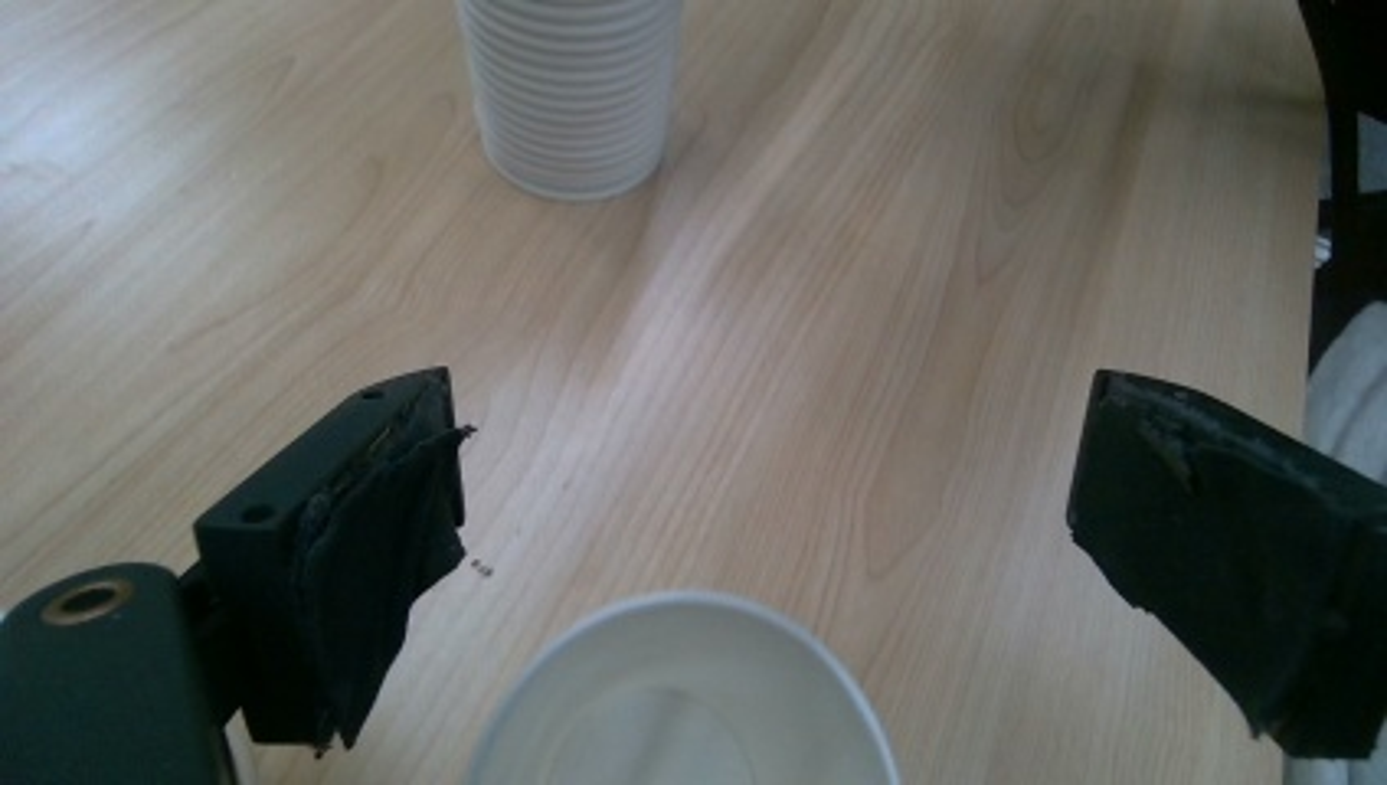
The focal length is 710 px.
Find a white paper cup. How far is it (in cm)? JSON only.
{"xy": [685, 695], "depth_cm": 19.2}
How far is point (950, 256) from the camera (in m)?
0.276
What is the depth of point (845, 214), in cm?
28.0
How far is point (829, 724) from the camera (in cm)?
19.3
